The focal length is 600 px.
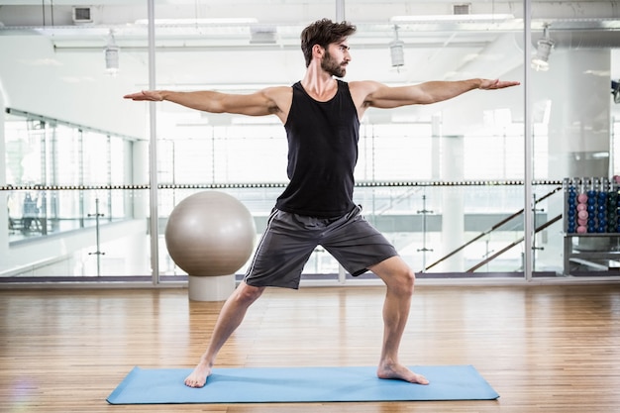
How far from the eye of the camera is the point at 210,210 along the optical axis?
13.9ft

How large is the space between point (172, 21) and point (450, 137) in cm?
253

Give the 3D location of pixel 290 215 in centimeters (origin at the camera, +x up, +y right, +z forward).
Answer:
(-4, -8, 248)

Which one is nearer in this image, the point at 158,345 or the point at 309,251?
the point at 309,251

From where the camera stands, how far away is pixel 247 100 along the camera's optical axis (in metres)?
2.48

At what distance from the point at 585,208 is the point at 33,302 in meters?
4.49

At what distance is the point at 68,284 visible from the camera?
5043 mm

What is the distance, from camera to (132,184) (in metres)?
5.12

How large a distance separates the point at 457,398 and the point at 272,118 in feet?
11.0

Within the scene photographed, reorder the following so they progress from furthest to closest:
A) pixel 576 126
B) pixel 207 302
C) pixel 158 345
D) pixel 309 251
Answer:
pixel 576 126 → pixel 207 302 → pixel 158 345 → pixel 309 251

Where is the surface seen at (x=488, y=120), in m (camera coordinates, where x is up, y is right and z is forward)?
(0.73, 1.52, 5.13)

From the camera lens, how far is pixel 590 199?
16.8 feet

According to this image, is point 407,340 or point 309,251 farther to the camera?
point 407,340

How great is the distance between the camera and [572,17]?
5.12 metres

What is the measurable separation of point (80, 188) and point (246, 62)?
1779 millimetres

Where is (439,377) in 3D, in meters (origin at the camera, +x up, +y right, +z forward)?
(-0.74, 0.56, 2.61)

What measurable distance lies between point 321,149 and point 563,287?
3.30 m

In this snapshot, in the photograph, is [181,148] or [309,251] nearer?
[309,251]

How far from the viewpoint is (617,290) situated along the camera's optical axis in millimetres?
4727

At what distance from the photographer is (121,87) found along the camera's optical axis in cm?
509

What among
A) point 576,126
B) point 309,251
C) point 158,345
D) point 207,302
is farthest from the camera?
point 576,126

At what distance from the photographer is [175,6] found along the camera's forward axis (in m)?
5.06

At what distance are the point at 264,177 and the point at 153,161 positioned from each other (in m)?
0.95
